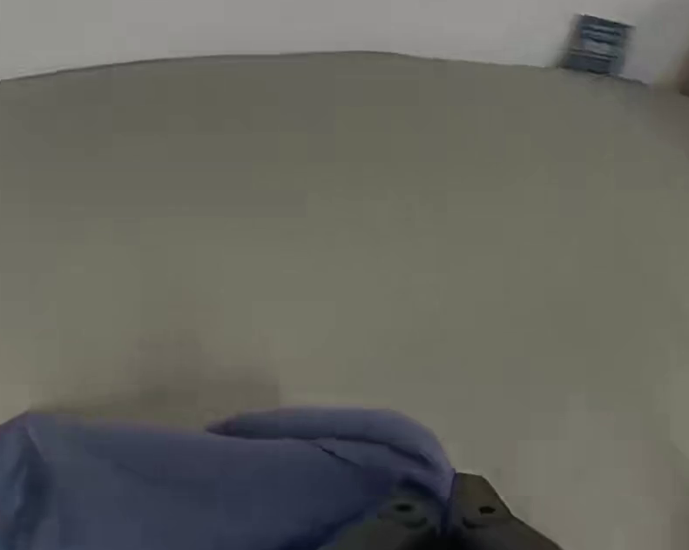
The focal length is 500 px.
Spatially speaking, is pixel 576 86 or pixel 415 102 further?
pixel 576 86

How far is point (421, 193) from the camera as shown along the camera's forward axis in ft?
1.759

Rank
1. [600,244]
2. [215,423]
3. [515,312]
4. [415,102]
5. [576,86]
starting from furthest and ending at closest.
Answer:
[576,86] → [415,102] → [600,244] → [515,312] → [215,423]

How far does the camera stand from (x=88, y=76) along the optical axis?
66.7 centimetres

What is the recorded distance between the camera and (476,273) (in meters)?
0.457

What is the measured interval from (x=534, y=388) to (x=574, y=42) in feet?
2.981

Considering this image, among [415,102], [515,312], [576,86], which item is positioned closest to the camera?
[515,312]

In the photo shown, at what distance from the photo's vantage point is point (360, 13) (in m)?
0.795

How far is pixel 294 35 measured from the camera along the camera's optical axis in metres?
0.797

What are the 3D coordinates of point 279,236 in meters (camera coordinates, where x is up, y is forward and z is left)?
(0.036, 0.461, 0.062)

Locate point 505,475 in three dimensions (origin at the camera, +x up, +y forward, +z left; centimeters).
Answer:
(-14.5, 32.1, -11.1)

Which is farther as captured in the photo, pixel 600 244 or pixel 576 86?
pixel 576 86

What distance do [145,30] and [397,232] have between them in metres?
0.570

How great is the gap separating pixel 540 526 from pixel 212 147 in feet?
1.654

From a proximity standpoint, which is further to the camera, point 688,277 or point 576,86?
point 576,86

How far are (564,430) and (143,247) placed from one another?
393 mm

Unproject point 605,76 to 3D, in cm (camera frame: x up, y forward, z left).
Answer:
(47.5, 98.0, -59.2)

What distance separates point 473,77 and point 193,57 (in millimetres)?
486

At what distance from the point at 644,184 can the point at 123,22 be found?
0.854 meters

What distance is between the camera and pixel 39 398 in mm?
319

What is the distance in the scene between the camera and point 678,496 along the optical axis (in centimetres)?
31.2

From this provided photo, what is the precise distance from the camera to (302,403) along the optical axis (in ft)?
1.133

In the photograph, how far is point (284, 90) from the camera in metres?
0.678
